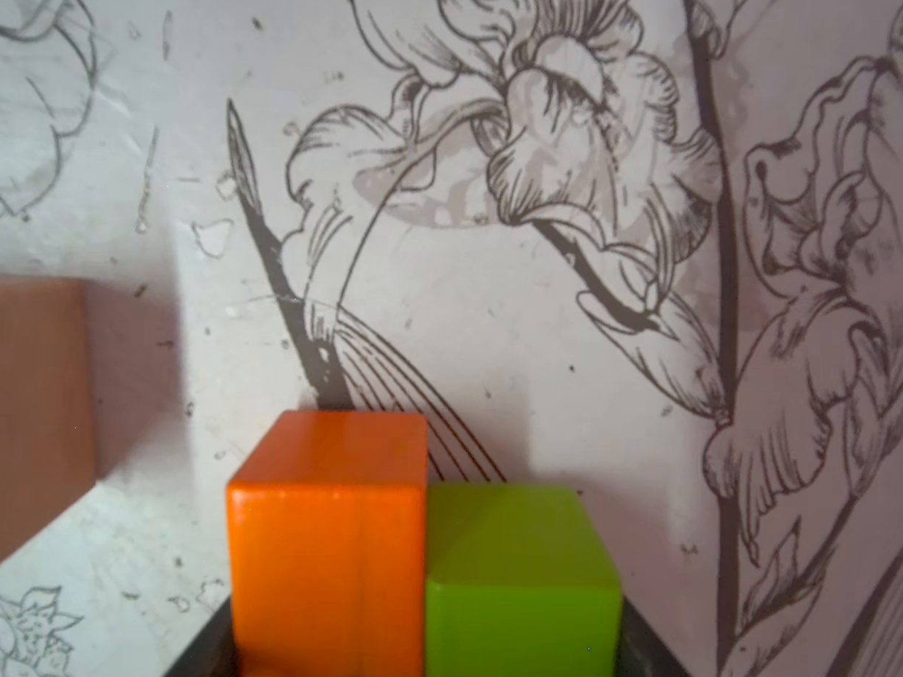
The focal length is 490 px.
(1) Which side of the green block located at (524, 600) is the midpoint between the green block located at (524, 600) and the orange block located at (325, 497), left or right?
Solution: left
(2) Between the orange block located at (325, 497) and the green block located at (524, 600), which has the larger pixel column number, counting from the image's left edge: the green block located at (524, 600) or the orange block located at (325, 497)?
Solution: the green block
